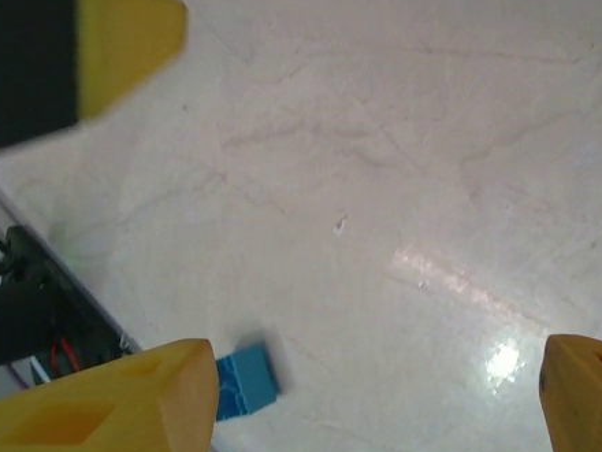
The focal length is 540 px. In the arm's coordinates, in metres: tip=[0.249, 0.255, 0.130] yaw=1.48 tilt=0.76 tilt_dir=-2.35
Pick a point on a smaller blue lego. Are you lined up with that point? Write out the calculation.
Smaller blue lego: at (248, 388)
Going straight down, the gripper lands at: (575, 261)
Gap right in the picture ≈ -0.160 m
Gap up in the picture ≈ -0.080 m
Picture right, in the arm's axes = (cos(yaw), sin(yaw)) = (cos(1.48), sin(1.48)) = (0.091, 0.996)
Picture up, in the arm's axes = (-sin(yaw), cos(yaw)) = (-0.996, 0.091)
Move = gap right · picture right + gap up · picture up = -0.160 · (0.091, 0.996) + (-0.080) · (-0.996, 0.091) = (0.065, -0.167) m
New position = tip + move = (0.249, 0.255) + (0.065, -0.167) = (0.314, 0.088) m
Distance to move = √(0.065² + (-0.167)²) = 0.179 m
Lined up (within 0.02 m)? 0.179 ≥ 0.02, so no
